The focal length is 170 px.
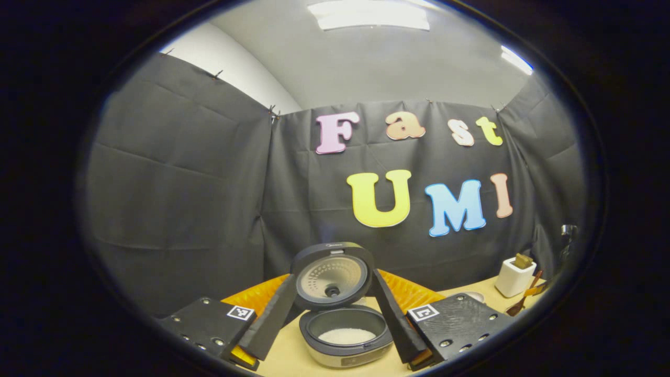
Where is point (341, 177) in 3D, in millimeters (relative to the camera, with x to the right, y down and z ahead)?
(36, -90, 976)

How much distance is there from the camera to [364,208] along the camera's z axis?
877 mm

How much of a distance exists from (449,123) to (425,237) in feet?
2.870

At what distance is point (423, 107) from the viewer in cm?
97.0

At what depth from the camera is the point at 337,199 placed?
941mm

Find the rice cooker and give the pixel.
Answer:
(345, 348)

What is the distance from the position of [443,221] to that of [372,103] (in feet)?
3.463

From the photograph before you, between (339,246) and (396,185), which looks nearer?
(339,246)

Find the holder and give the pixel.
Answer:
[514,277]

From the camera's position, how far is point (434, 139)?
34.76 inches

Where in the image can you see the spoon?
(519, 305)

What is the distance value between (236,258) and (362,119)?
128.7 centimetres

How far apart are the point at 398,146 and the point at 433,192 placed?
14.81 inches

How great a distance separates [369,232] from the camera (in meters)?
0.851

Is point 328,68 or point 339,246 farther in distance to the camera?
point 328,68

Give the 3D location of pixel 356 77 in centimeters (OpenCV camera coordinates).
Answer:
(33.9, -211.2, 213.0)

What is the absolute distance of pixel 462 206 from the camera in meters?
0.740

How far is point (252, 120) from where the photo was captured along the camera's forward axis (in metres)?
1.047

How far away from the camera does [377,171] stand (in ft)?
3.047

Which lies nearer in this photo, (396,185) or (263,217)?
(396,185)
